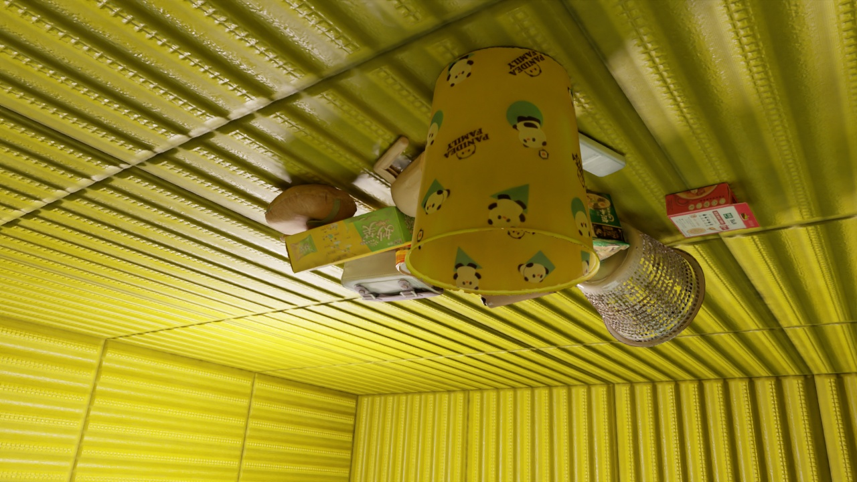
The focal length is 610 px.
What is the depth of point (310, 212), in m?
1.113
